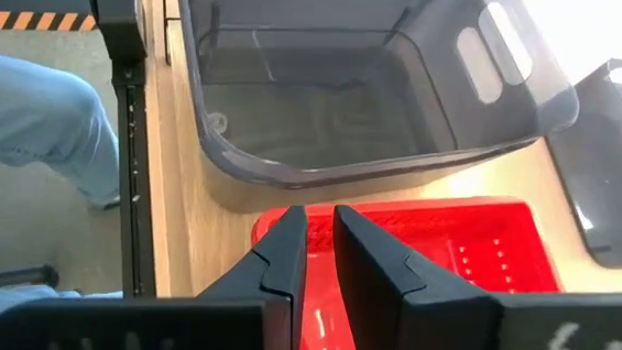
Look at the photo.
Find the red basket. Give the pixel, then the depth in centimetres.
(461, 242), 23 centimeters

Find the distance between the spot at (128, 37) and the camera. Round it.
25 centimeters

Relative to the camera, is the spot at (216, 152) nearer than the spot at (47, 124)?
yes

